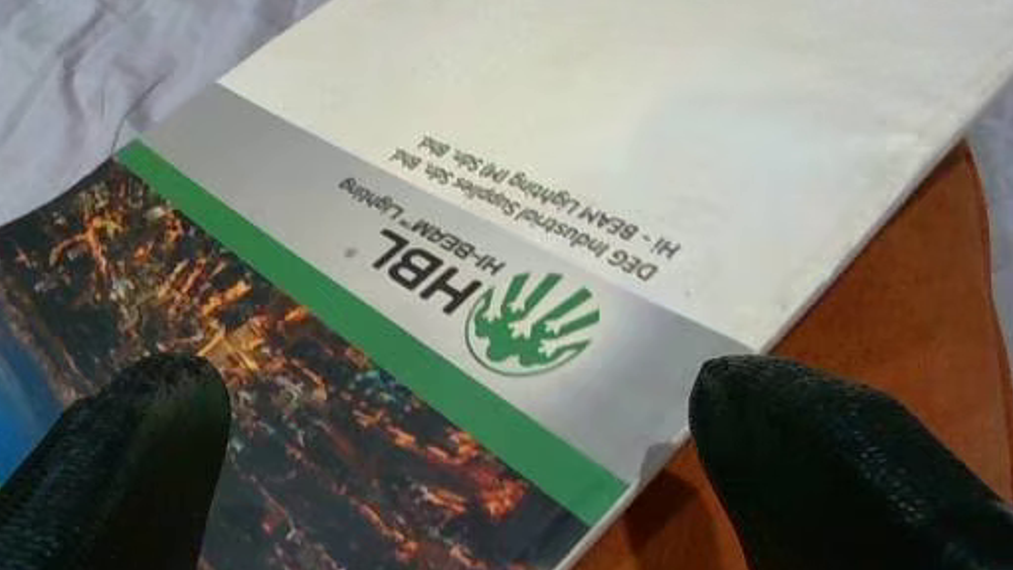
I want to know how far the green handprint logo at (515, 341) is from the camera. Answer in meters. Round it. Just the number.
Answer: 0.16
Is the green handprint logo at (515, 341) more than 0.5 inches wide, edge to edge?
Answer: yes
